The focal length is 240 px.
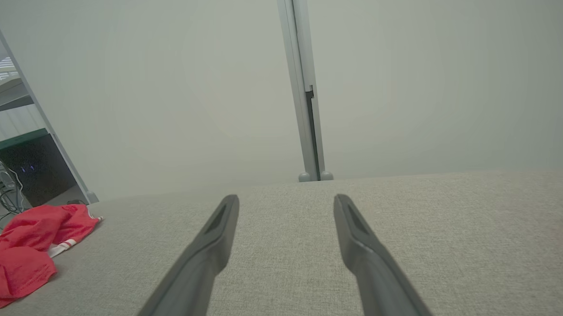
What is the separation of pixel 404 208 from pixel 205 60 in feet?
2.12

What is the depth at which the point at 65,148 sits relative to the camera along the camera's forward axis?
945mm

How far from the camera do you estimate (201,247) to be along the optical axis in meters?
0.07

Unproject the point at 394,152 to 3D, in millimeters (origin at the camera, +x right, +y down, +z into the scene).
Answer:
(324, -16, 677)

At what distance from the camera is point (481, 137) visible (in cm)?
61.0

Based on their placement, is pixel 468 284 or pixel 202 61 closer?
pixel 468 284

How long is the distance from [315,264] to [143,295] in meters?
0.18

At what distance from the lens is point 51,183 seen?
180.9cm

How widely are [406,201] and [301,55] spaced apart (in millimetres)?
481

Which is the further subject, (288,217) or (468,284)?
(288,217)

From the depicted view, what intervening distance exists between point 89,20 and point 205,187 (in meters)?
0.62

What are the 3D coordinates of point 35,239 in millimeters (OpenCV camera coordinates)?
(-359, 118, 320)

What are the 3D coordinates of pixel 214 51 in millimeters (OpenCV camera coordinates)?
(-186, -295, 682)

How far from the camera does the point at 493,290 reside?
171mm

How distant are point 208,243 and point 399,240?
0.745 feet

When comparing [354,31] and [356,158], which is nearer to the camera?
[354,31]

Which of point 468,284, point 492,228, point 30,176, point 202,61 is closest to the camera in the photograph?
point 468,284

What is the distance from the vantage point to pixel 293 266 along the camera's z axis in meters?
0.23

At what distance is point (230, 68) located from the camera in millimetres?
691

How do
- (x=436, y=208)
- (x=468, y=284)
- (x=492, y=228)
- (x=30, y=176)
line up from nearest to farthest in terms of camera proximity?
(x=468, y=284) → (x=492, y=228) → (x=436, y=208) → (x=30, y=176)

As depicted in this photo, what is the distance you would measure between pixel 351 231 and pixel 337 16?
2.072 ft

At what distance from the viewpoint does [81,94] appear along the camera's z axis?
2.716ft

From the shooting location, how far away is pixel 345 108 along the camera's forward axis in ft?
2.18
